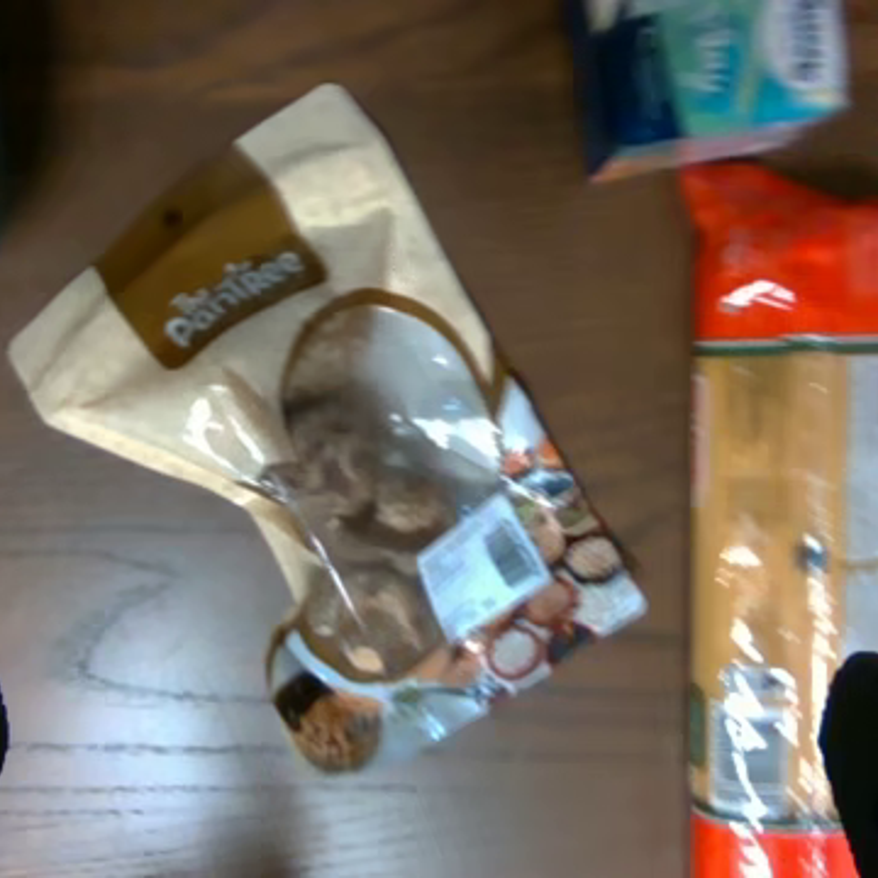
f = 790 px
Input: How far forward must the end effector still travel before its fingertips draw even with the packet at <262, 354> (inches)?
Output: 7.0 in
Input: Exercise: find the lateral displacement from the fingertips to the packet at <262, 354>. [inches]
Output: left 2.0 in
